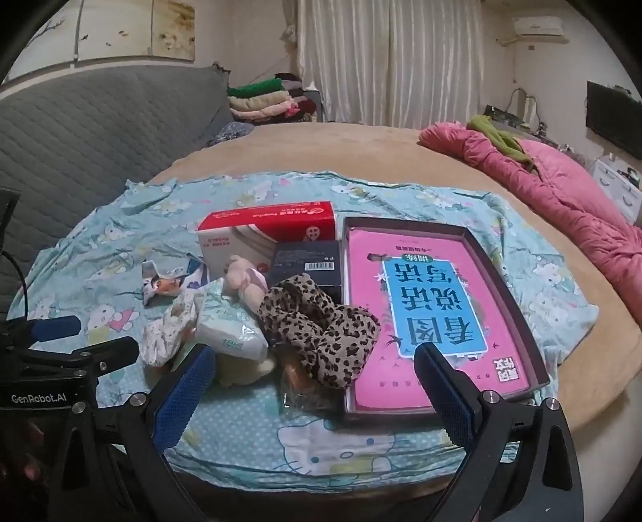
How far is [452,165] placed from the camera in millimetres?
787

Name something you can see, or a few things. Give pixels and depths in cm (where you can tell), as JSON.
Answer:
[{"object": "tan bed", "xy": [361, 148], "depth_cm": 90.2}, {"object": "grey quilted headboard", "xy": [100, 128]}, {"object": "leopard-print scrunchie", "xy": [321, 325], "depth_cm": 20.8}, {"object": "pink quilt", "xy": [562, 192]}, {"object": "tissue pack", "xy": [232, 333], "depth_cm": 16.8}, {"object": "shallow dark tray", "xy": [498, 294], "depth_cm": 27.5}]

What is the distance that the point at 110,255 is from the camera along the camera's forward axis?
36.6 cm

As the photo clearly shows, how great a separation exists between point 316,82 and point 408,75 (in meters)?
1.04

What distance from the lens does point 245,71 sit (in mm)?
1946

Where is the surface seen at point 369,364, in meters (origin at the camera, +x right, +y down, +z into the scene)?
(0.051, 0.086, 0.224)

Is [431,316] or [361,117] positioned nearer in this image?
[431,316]

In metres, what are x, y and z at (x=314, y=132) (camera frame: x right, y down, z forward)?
(-0.013, -0.783, 1.207)

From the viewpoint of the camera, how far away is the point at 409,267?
13.20 inches

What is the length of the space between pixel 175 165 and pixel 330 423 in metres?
1.05

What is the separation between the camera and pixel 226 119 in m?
1.45

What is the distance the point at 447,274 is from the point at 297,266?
22.0cm

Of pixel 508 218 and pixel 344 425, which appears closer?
pixel 344 425

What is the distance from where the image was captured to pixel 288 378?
18.8 centimetres

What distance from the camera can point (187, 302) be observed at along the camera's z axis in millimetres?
193

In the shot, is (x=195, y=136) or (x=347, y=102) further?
(x=347, y=102)

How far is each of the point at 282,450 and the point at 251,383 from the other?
0.07 m

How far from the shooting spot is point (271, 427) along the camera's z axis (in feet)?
0.60
